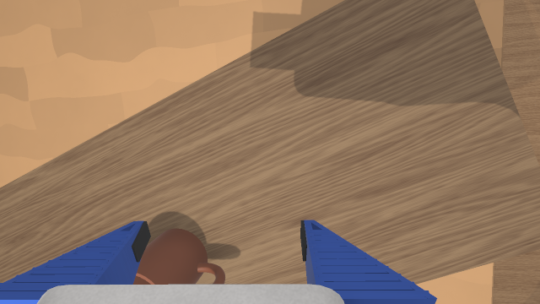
1. What does the arm have to do, in the gripper's frame, to bring its fingertips to the mug at (x=175, y=261) in mm?
74 millimeters left; 153 millimeters down; 113 millimeters forward
2. Teleop here — fingers closer to the spot at pixel (x=21, y=111) or the spot at pixel (x=412, y=246)?
The spot at pixel (x=412, y=246)
3. What's the left-right separation from the fingertips to the spot at pixel (x=127, y=85) in mm?
137 millimeters left
4. how much further forward from the jaw tips to the spot at pixel (x=127, y=85)
Use mm.
232 millimeters
